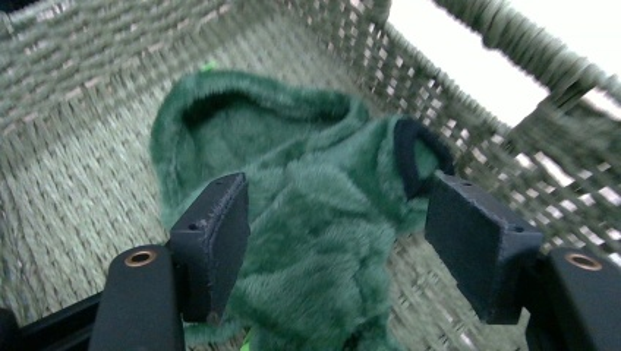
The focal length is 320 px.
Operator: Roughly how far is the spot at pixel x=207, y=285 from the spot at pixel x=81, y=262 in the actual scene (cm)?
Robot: Roughly 18.8 centimetres.
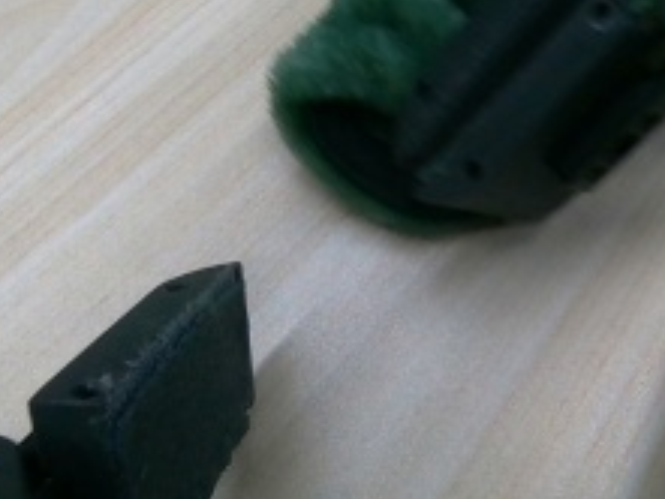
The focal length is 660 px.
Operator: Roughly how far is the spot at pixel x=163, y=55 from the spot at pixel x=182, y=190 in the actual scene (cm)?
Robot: Roughly 3.6 centimetres.
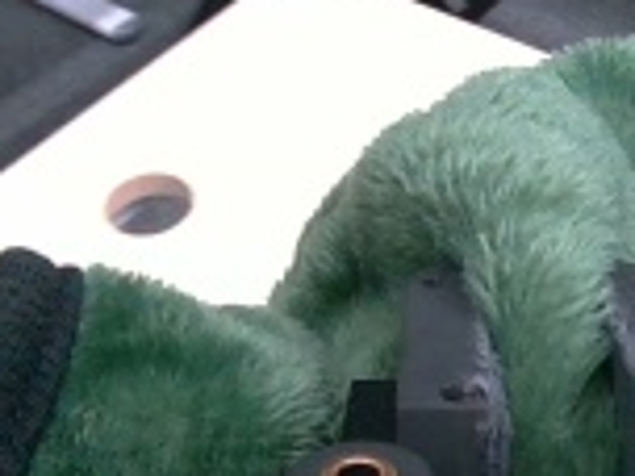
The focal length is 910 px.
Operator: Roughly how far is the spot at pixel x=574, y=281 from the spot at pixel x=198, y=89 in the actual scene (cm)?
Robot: Roughly 52.2 centimetres.
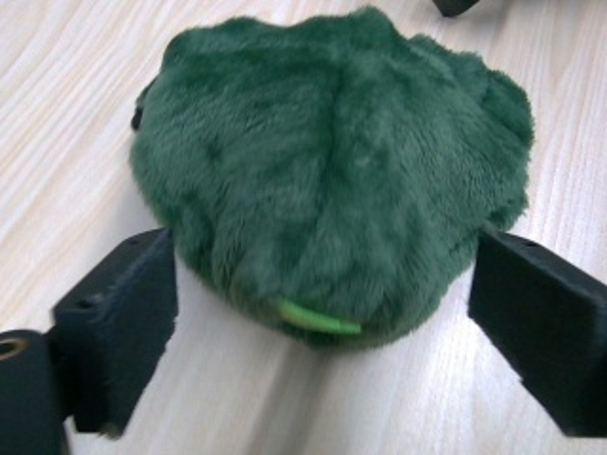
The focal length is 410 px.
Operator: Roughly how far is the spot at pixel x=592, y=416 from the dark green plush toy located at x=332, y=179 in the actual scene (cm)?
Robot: Roughly 8.3 centimetres.
